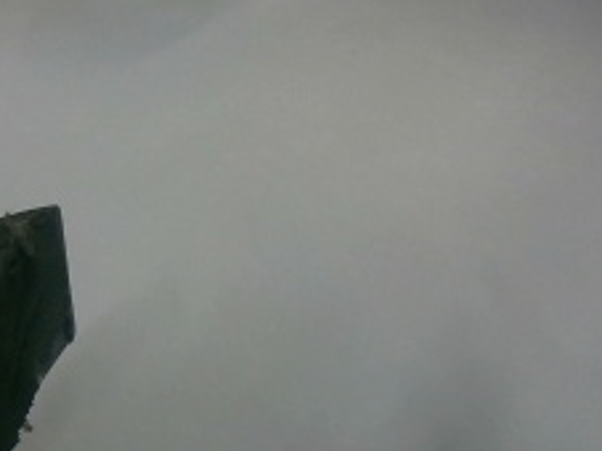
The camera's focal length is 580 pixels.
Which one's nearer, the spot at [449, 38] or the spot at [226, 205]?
The spot at [226, 205].
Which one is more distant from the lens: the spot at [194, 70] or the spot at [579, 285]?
The spot at [194, 70].
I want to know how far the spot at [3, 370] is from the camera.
Roughly 7.2 cm.
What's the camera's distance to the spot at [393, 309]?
Roughly 17.6 cm.
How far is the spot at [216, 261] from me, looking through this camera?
Roughly 18.3 cm.
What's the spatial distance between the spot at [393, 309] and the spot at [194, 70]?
Roughly 14.0 cm.
